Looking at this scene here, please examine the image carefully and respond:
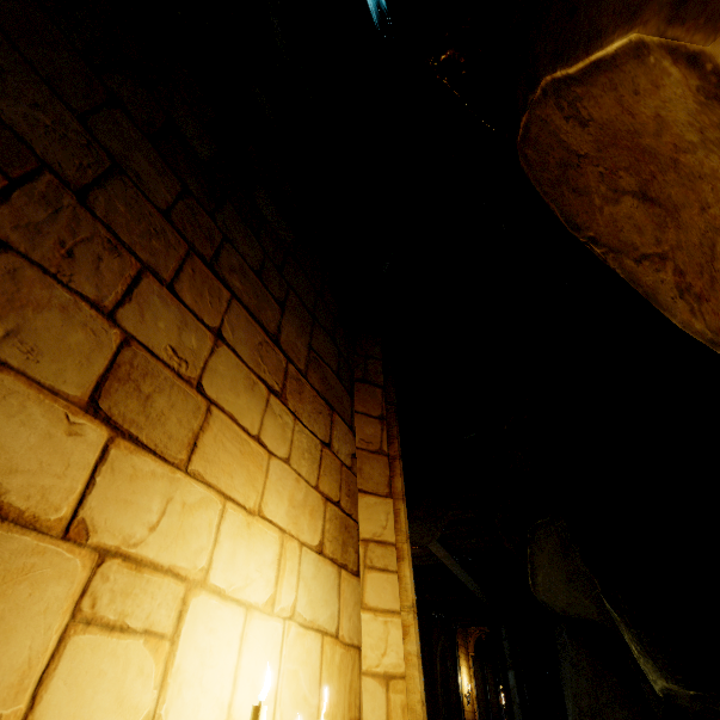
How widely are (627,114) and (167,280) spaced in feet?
6.33

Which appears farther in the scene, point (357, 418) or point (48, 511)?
point (357, 418)

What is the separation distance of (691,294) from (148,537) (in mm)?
2585

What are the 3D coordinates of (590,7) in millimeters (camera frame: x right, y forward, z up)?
(784, 1315, 1199)

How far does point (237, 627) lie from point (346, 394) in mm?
1891

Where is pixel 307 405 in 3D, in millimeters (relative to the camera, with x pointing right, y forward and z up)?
(-341, 2459, -296)

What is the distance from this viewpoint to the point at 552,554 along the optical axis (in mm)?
5529

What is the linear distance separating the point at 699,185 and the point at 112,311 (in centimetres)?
217

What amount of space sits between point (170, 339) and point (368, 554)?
1.82 meters

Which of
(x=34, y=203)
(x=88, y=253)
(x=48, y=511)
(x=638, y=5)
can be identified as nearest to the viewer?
(x=48, y=511)

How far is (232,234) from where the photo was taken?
227cm

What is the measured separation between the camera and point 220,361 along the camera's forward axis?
5.91ft

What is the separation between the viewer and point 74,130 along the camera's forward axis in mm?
1473

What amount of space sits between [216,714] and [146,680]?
323 millimetres

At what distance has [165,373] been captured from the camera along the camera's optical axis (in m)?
1.48

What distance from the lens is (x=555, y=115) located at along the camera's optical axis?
1.81 metres

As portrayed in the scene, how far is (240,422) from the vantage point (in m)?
1.80

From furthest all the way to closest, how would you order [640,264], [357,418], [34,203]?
[357,418] > [640,264] > [34,203]

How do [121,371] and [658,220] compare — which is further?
[658,220]

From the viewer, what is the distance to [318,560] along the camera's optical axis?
2007mm

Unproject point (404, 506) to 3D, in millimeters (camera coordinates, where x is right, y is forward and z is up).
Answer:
(313, 2722, -1056)

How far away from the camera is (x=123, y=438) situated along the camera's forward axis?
124cm

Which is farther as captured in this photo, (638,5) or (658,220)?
(658,220)
